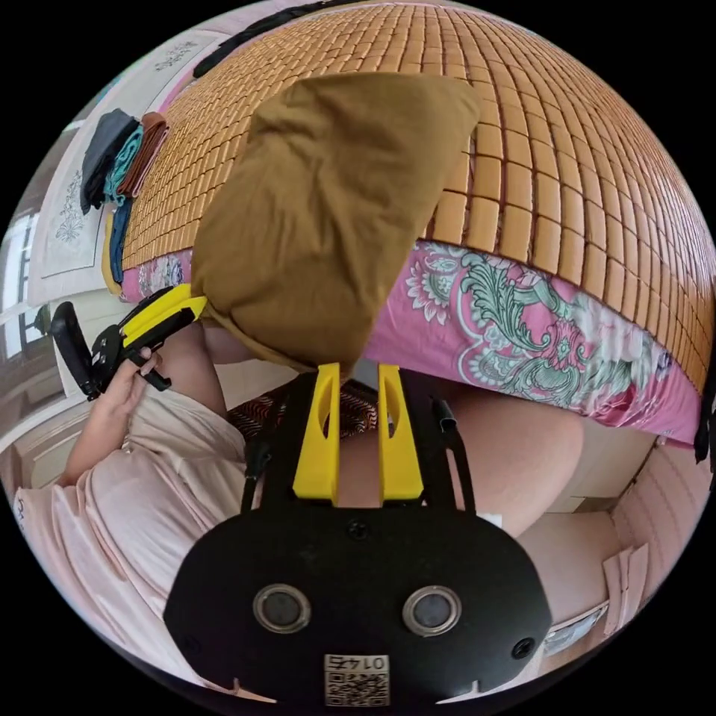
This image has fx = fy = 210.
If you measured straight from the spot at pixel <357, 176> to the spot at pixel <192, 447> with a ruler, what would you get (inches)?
14.2 in

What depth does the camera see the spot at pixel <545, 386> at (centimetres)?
13.6 cm

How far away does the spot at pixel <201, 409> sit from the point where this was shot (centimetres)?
28.0 cm

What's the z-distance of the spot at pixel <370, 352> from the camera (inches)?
7.8 in

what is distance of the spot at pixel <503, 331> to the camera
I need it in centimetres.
13.1 cm

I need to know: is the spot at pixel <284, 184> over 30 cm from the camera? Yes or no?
no

